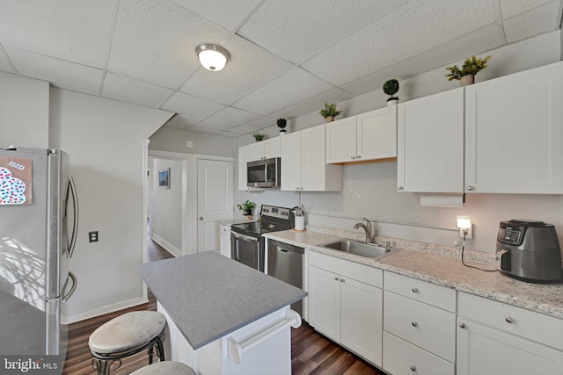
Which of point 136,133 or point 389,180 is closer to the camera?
point 389,180

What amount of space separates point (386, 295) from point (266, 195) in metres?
2.60

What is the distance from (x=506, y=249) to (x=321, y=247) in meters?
1.34

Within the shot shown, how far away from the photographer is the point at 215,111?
312 centimetres

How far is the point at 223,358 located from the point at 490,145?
2059 millimetres

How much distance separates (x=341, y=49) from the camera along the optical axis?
1.73 meters

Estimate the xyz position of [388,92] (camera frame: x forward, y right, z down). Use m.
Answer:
(2.04, 0.99, -0.88)

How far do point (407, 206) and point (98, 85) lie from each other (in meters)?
3.43

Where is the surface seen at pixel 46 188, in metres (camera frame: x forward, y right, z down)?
(1.52, -1.62, 0.01)

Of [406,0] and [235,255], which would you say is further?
[235,255]

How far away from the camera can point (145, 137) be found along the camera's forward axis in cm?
295

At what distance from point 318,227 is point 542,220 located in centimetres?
200

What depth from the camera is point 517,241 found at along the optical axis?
1.37 metres

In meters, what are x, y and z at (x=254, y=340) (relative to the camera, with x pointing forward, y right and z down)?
(0.97, -0.12, 0.68)

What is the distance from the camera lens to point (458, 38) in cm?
160

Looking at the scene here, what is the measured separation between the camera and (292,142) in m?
2.98

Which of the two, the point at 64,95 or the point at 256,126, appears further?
the point at 256,126

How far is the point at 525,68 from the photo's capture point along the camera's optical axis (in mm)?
1609

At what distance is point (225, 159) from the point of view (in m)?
4.56

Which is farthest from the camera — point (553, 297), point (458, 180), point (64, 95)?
point (64, 95)

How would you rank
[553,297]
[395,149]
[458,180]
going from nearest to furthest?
[553,297]
[458,180]
[395,149]

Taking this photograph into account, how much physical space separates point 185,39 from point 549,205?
2.80m

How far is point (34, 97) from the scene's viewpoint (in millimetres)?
2168
